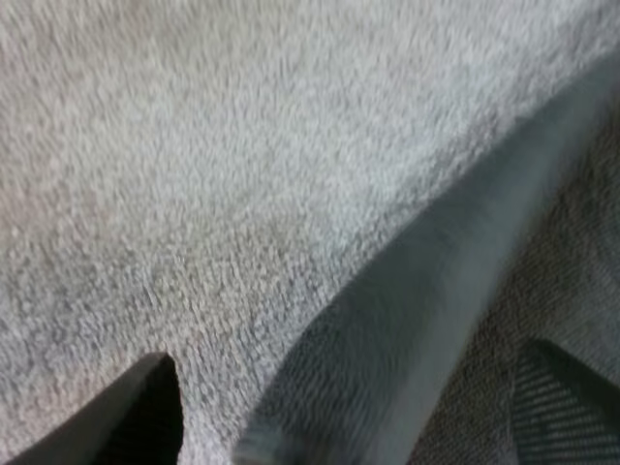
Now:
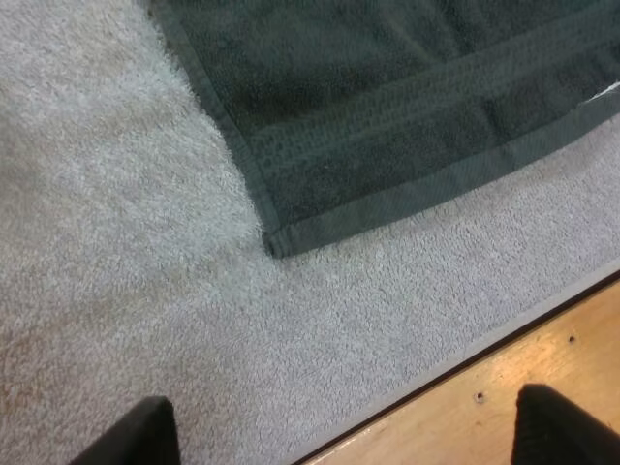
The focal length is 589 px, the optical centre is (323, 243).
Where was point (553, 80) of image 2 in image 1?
out of view
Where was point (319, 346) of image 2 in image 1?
out of view
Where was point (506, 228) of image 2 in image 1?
out of view
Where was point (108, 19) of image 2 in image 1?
out of view
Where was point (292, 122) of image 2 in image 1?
out of view
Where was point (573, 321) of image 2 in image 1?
out of view
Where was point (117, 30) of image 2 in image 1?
out of view
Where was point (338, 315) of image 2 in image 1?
out of view
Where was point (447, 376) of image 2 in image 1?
out of view
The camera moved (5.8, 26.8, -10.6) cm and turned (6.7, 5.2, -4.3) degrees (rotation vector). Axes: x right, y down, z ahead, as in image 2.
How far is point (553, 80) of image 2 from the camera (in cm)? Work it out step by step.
Same point in image 1: out of view, so can't triangulate
Estimated depth ~ 35.7 cm
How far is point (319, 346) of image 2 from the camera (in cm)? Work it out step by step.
Same point in image 1: out of view, so can't triangulate
Estimated depth ~ 29.8 cm
